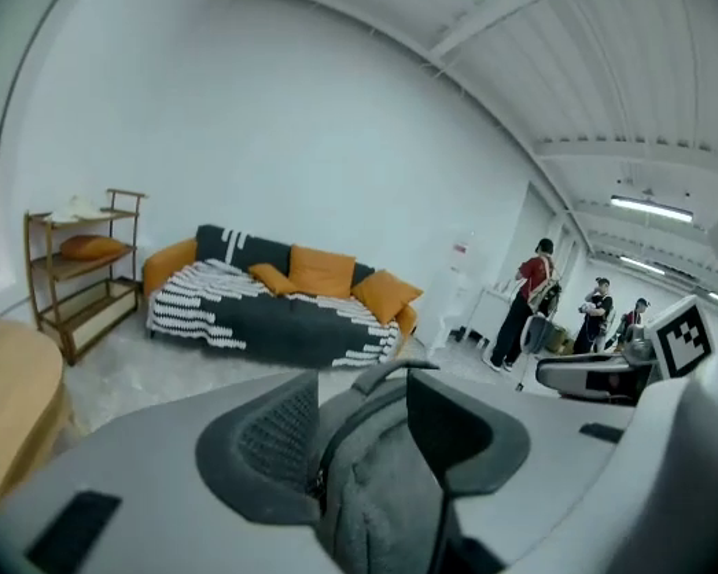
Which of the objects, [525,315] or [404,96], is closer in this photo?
[404,96]

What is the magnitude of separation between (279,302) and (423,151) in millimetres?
2348

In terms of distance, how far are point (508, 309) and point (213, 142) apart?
14.536 ft

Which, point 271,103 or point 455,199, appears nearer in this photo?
point 271,103

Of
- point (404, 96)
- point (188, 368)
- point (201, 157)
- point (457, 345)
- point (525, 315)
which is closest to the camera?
point (188, 368)

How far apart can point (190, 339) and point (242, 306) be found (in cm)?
68.4

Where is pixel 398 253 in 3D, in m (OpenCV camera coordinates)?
(0.500, -0.421, 2.546)

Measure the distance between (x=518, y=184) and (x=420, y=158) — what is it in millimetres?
2228

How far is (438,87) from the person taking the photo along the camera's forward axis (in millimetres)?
1895

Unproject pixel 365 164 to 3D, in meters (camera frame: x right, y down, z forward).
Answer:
(0.068, -1.336, 2.035)

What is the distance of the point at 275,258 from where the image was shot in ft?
6.338

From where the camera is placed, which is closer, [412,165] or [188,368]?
[188,368]

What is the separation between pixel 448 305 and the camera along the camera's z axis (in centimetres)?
256.1

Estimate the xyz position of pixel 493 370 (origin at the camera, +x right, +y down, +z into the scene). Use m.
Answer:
(2.003, 1.283, 2.698)

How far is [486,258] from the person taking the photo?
3.143 metres

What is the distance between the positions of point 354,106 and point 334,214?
122.3 centimetres

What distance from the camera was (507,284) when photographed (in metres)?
3.308

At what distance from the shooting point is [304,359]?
1549mm

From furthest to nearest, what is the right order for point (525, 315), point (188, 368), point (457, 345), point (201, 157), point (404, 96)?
point (457, 345), point (525, 315), point (404, 96), point (201, 157), point (188, 368)

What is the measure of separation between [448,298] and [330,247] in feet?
5.318

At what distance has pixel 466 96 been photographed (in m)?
2.035

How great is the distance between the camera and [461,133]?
2233 millimetres

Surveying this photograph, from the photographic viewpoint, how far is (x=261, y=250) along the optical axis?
74.33 inches
